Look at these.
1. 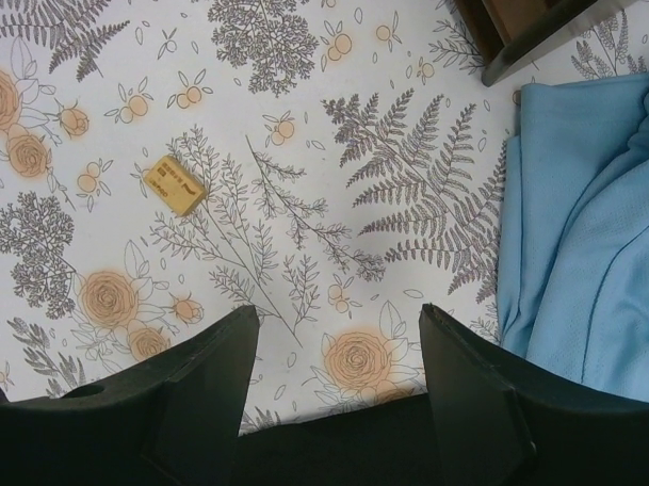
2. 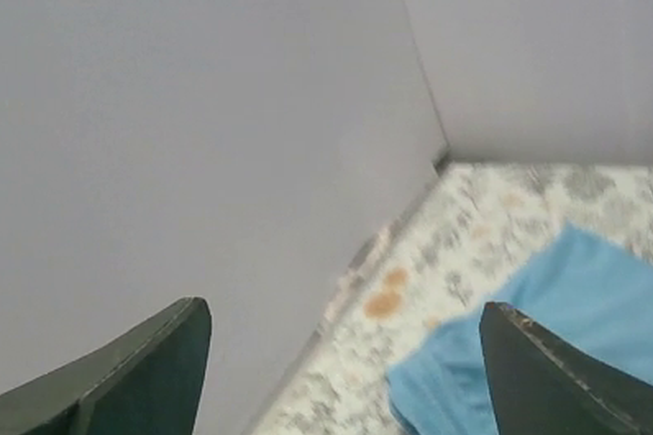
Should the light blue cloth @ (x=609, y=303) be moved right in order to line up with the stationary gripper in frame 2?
no
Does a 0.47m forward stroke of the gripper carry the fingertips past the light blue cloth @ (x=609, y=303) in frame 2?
yes
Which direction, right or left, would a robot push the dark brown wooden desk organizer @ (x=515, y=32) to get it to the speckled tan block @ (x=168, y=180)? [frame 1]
left
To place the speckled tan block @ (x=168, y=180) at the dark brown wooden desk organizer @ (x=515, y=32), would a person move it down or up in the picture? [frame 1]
up
